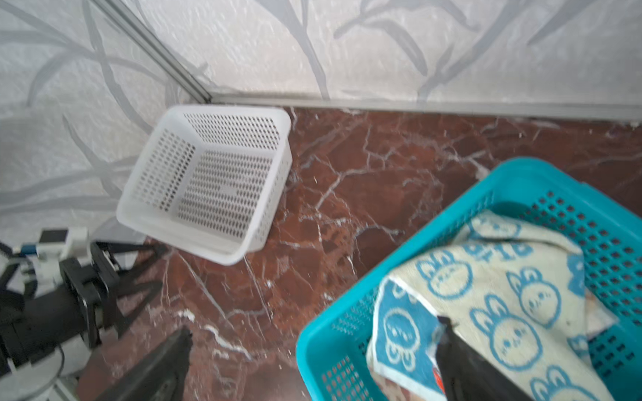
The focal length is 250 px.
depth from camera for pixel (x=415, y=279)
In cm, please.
27.4
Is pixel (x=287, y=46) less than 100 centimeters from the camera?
yes
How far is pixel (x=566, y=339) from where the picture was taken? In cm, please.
27.3
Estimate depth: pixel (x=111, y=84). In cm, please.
53.0
